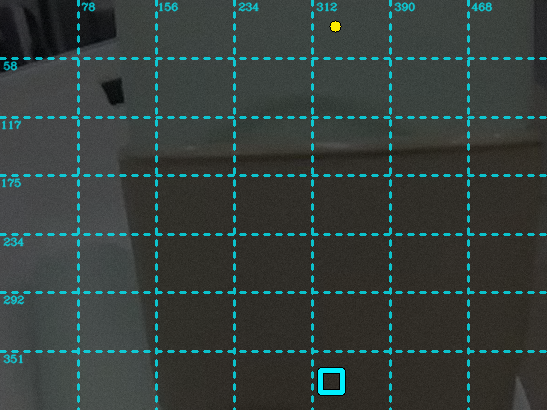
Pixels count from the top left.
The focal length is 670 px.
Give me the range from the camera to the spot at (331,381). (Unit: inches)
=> 3.7 in
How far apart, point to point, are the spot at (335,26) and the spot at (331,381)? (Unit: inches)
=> 2.0 in
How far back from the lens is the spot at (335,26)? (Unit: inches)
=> 3.3 in
